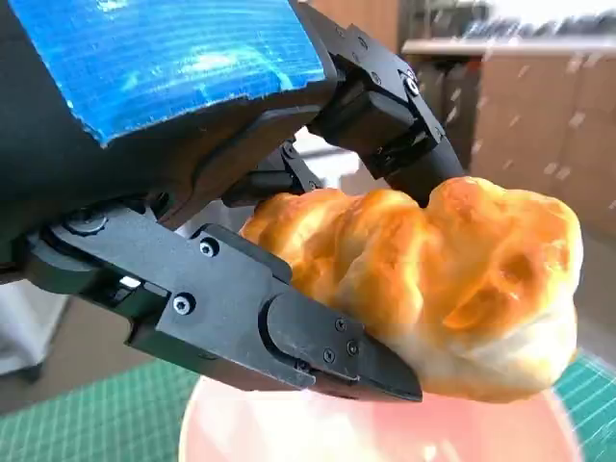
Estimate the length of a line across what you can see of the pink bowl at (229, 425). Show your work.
Real span: about 19.7 cm
Edge pixels: (184, 419), (568, 419)
Apparent span = 568 - 184 = 384 px
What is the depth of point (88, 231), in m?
0.060
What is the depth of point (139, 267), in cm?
6.4
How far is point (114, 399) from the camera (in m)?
0.341
